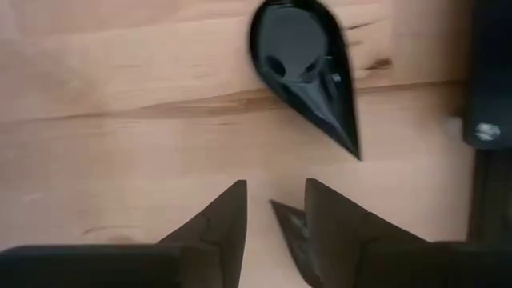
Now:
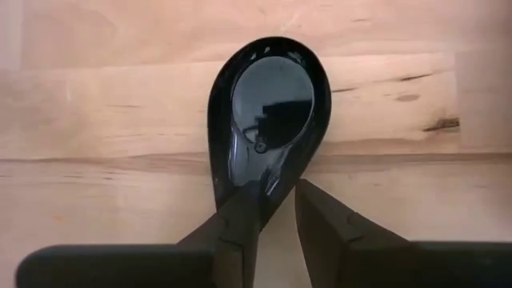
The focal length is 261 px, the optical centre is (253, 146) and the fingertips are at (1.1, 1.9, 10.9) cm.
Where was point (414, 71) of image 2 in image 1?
[359, 21]
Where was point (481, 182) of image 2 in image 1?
[407, 105]
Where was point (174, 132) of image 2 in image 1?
[175, 84]
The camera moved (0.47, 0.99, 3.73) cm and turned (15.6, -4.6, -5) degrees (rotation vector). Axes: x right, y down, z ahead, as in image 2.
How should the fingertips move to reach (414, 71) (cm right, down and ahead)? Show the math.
Match in image 1: (359, 21)
Lens distortion: small
Corrected for the turn = (359, 21) rotated by (-15.6, 4.6, 5) degrees = (382, 107)
Parallax in y = 107 - 71 = 36 px
Pixels from centre = 107 - 146 = -39 px
Depth = (focal length × move down - pixels from centre × move ahead) / parallax = (261 × 0.99 - (-39) × 3.73) / 36 = (258.39 - (-145.47)) / 36 = 403.86 / 36 = 11.2 cm
Right of the camera = (x - centre x) × depth / focal length = (414 - 253) × 11.2 / 261 = 6.9 cm
Down from the camera = (y - centre y) × depth / focal length = (71 - 146) × 11.2 / 261 = -3.2 cm
From the fingertips = (right, down, depth) - fingertips = (6.9, -3.2, 11.2) - (1.1, 1.9, 10.9) = (5.8, -5.1, 0.3) cm
Is that point where the fingertips would close? no
